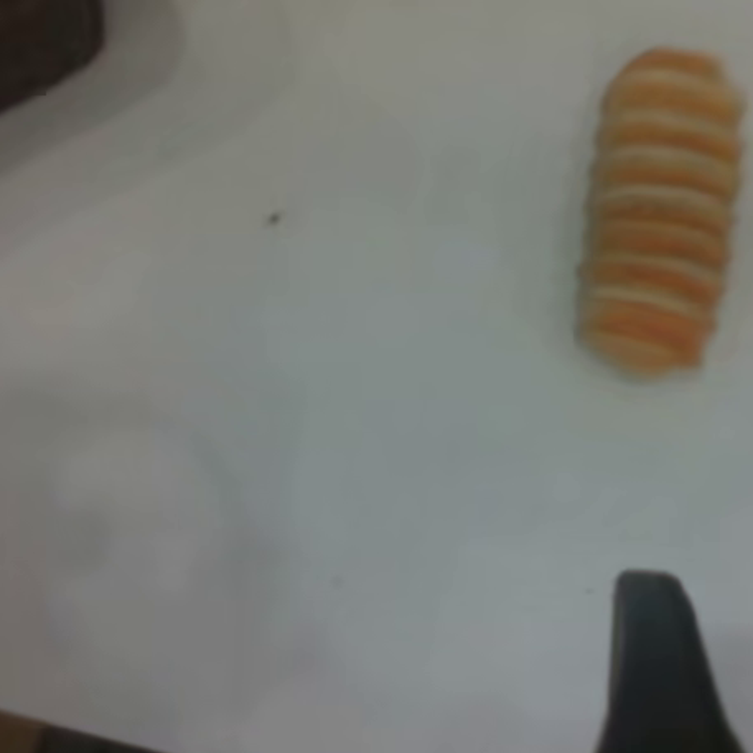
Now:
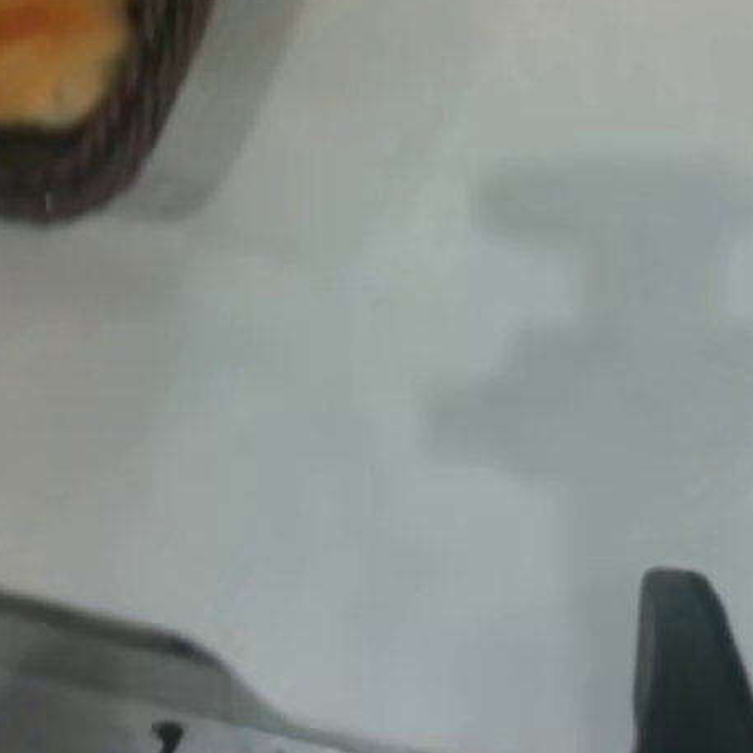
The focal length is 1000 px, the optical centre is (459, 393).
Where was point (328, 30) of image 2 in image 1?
[403, 247]
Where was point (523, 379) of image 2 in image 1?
[582, 508]
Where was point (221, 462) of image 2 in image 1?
[318, 603]
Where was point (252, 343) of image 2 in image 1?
[346, 494]
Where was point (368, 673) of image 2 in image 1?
out of view
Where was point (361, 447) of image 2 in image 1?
[442, 580]
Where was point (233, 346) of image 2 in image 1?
[329, 498]
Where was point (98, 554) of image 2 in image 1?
[208, 700]
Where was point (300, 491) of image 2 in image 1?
[389, 627]
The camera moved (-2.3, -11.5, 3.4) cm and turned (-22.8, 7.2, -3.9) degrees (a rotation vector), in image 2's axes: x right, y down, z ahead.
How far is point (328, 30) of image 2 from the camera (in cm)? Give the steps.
In image 1: (403, 247)
Lens distortion: small
Without the rotation = (403, 247) rotated by (22.8, -7.2, 3.9) degrees = (282, -226)
Disparity in y = -226 − 30 = -256 px
Pixels from centre = -226 − 393 = -619 px
Depth = (focal length × move down − pixels from centre × move ahead) / disparity = (1000 × (-11.5) − (-619) × 3.4) / (-256) = (-11500 − (-2104.6)) / (-256) = -9395.4 / (-256) = 36.7 cm
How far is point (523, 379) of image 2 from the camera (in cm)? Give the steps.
In image 1: (582, 508)
Lens distortion: small
Without the rotation = (582, 508) rotated by (22.8, -7.2, 3.9) degrees = (462, 106)
Disparity in y = 106 − 379 = -273 px
Pixels from centre = 106 − 393 = -287 px
Depth = (focal length × move down − pixels from centre × move ahead) / disparity = (1000 × (-11.5) − (-287) × 3.4) / (-273) = (-11500 − (-975.8)) / (-273) = -10524.2 / (-273) = 38.6 cm
